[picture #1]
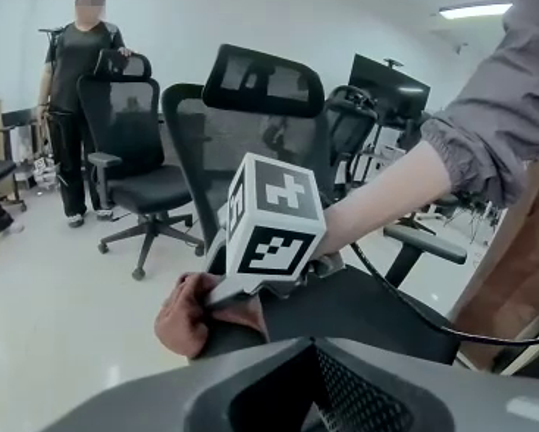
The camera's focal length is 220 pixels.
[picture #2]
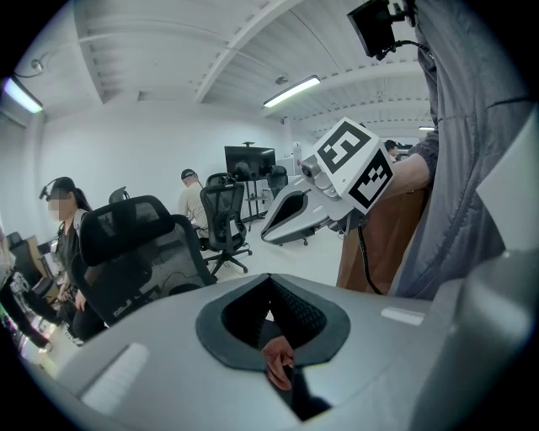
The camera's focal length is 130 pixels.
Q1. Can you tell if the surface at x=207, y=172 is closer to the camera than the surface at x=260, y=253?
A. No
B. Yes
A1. A

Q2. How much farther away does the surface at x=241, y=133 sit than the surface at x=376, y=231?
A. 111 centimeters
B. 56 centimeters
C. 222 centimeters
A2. C

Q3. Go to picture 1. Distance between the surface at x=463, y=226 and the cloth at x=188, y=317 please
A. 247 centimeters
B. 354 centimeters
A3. B

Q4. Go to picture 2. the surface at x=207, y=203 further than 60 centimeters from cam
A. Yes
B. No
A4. A

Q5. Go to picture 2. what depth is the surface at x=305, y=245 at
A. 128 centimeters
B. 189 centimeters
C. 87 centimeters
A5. B

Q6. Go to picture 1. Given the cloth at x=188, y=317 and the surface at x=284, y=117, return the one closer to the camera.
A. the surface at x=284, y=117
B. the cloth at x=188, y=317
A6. B

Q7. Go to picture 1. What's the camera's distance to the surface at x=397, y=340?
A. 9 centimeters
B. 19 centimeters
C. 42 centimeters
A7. C

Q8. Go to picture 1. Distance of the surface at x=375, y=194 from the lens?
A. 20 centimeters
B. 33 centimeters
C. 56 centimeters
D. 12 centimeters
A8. A

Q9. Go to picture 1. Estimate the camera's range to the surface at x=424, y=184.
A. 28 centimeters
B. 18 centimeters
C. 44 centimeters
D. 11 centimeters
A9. B

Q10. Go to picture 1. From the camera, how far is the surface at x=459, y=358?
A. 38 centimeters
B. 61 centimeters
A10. B

